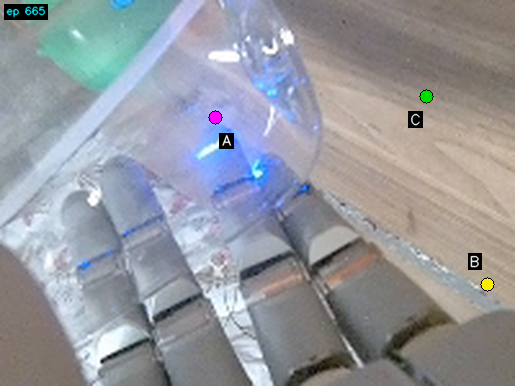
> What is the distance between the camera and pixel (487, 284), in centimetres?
28.0 centimeters
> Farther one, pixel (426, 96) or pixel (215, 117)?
pixel (426, 96)
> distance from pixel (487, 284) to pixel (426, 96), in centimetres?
10.6 centimeters
